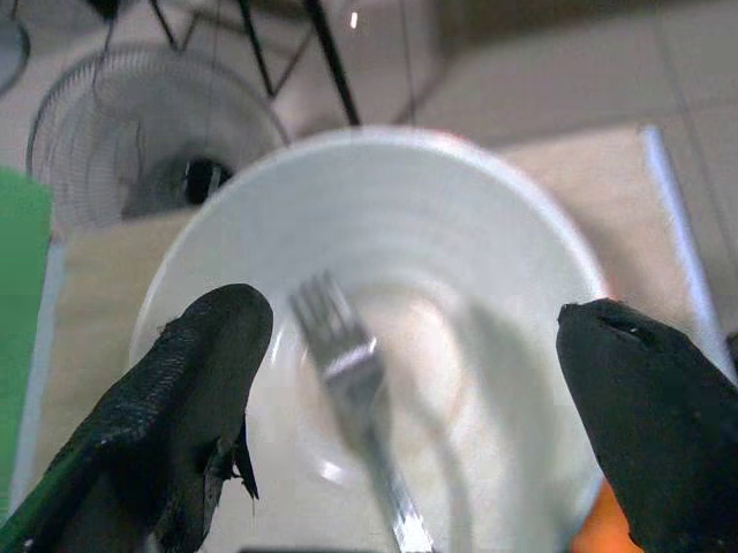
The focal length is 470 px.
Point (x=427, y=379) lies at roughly 18 cm from the camera.
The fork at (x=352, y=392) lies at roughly 18 cm from the camera.
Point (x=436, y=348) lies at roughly 18 cm from the camera.
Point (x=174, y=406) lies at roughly 6 cm from the camera.
